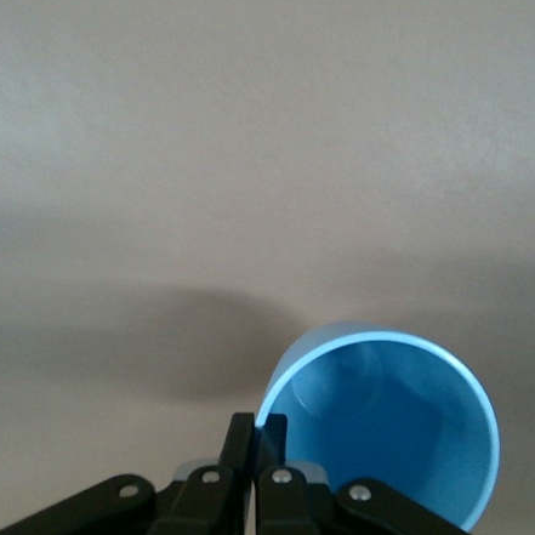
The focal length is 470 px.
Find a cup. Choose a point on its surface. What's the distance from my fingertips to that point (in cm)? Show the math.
Where the fingertips would meet: pixel (258, 459), depth ≈ 16.4 cm
Cup: pixel (399, 427), depth ≈ 20.6 cm
Forward = object depth - fingertip depth = 20.6 - 16.4 = 4.2 cm
Right of the fingertips ≈ 6.0 cm
Down from the fingertips ≈ 0.2 cm
Distance = sqrt(forward^2 + right^2 + down^2) = sqrt(4.2^2 + 6.0^2 + 0.2^2) = 7.3 cm
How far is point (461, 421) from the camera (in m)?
0.162
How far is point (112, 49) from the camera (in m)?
0.276
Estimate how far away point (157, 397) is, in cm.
31.7
